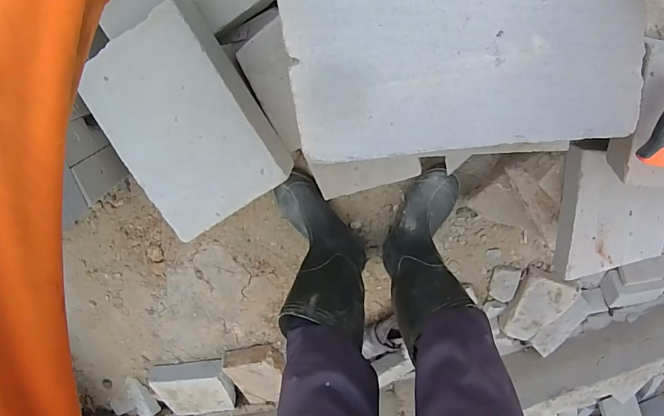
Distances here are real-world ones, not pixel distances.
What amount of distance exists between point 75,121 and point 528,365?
1.283 m

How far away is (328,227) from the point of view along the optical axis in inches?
37.13

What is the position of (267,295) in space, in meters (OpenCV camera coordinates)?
(-0.175, 0.230, 1.131)

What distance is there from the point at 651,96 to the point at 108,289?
1.369m

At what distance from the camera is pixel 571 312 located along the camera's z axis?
1.050m

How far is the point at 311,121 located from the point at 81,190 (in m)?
0.511

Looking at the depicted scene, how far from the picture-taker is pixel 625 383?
94.5cm

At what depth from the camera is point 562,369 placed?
1.030 m

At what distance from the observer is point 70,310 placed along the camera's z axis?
1.232 m

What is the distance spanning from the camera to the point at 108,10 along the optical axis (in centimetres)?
55.8

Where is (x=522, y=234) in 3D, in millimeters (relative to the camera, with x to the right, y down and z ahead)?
(487, 63, 1029)

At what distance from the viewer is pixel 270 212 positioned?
1052mm

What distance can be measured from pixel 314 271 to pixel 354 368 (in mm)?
251

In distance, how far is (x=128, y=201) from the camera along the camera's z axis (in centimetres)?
107.5

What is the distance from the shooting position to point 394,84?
30.5 centimetres

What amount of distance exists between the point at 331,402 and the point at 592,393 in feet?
2.877

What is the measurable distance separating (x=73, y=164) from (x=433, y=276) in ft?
2.233

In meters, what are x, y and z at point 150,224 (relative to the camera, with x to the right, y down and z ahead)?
(-0.493, 0.033, 1.095)
